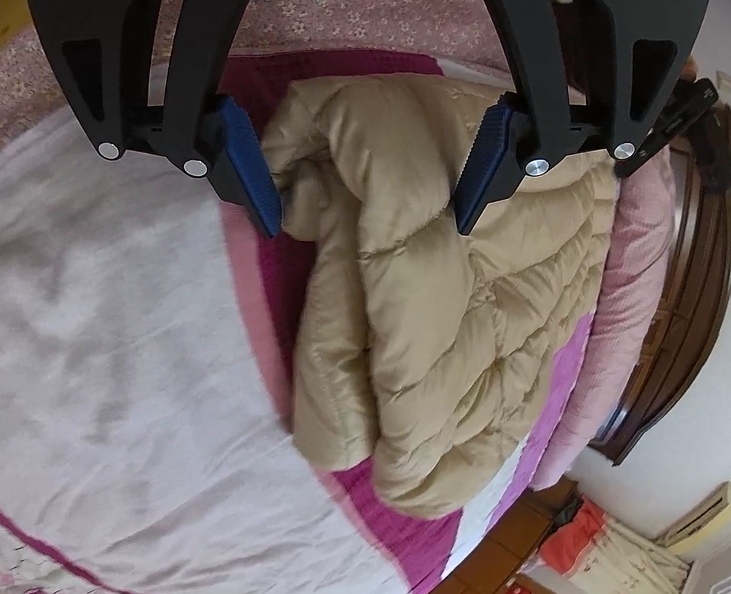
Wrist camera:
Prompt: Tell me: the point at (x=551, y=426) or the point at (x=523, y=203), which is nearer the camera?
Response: the point at (x=523, y=203)

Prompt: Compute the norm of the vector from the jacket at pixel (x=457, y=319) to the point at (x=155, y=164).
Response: 142 mm

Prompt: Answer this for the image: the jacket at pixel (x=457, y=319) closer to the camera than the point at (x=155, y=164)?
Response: no

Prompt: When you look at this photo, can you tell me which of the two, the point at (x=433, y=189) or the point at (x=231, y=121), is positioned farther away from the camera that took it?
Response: the point at (x=433, y=189)

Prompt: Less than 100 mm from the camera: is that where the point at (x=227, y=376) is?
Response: no

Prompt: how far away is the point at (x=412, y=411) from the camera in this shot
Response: 133 mm

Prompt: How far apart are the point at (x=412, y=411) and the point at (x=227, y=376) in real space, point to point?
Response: 88 mm

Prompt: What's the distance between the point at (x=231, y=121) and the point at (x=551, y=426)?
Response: 1312 mm

